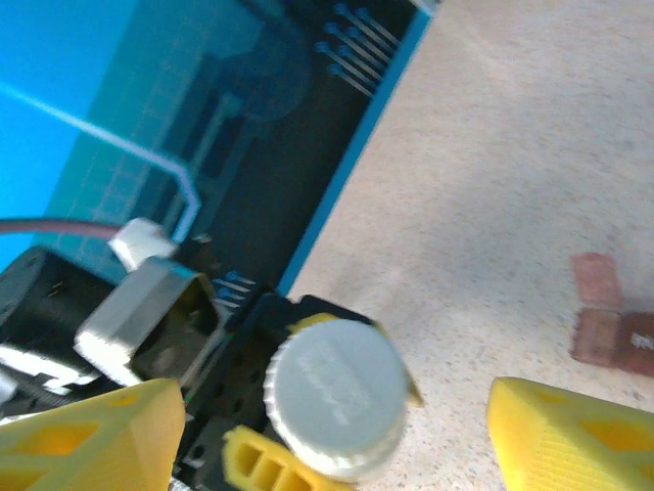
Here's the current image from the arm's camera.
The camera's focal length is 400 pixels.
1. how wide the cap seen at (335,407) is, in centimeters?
4.5 centimeters
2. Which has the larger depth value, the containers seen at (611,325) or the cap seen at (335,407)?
the containers
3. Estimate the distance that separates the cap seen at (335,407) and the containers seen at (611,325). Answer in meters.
0.245 meters
